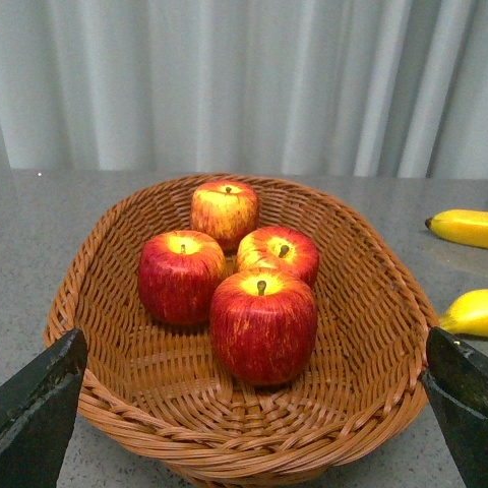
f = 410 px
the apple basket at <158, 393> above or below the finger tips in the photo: below
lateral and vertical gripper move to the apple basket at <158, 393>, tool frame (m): left: 0.044 / down: 0.140
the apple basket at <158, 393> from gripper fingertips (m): 0.178
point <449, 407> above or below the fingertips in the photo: below
